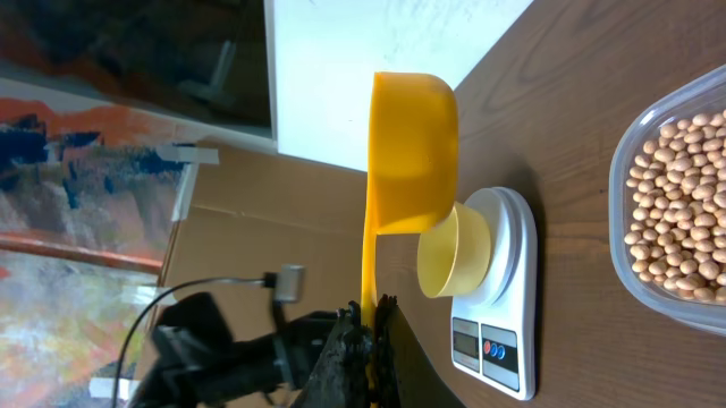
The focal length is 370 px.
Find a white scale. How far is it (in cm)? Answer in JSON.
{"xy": [492, 312], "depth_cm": 39.8}
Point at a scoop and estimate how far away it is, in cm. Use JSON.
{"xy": [414, 120], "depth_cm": 9.8}
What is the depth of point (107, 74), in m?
1.161
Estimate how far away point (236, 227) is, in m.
1.150
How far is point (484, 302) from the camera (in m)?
0.402
